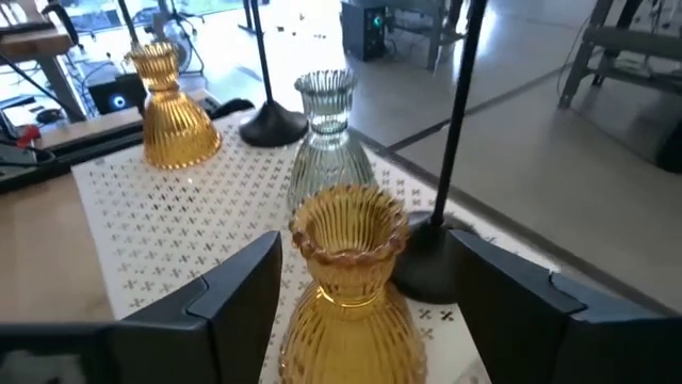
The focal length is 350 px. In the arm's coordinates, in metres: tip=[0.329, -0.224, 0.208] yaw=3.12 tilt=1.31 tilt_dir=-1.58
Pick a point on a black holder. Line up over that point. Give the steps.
Black holder: pixel (427, 261)
Spot straight below the gripper: (375, 273)
Offset right in the image: about 0.033 m
Offset up in the image: about 0.053 m
Image right, in the arm's axes = (cos(yaw), sin(yaw)) = (cos(3.12), sin(3.12)) = (-1.000, 0.022)
Image up, in the arm's axes = (-sin(yaw), cos(yaw)) = (-0.022, -1.000)
Move = offset right * image right + offset up * image up = 0.033 * (-1.000, 0.022) + 0.053 * (-0.022, -1.000) = (-0.034, -0.052) m
New position = tip + move = (0.329, -0.224) + (-0.034, -0.052) = (0.295, -0.276) m
Distance to move = sqrt((-0.034)^2 + (-0.052)^2) = 0.062 m
Lined up before moving (within 0.02 m)? 0.062 >= 0.02, so no
